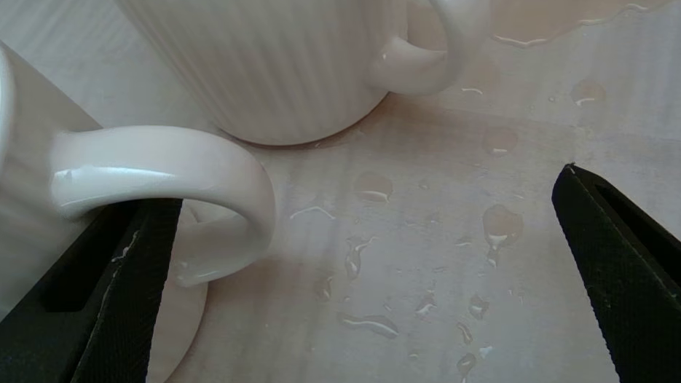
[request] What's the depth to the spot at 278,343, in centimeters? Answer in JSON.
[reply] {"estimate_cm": 14.7}
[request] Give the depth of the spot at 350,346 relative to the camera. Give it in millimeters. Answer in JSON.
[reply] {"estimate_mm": 143}
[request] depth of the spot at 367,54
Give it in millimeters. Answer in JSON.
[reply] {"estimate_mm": 142}
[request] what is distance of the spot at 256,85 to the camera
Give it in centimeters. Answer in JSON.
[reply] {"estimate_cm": 13.9}
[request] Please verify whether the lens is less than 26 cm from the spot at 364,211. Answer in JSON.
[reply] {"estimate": true}
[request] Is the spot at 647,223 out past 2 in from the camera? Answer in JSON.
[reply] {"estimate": true}
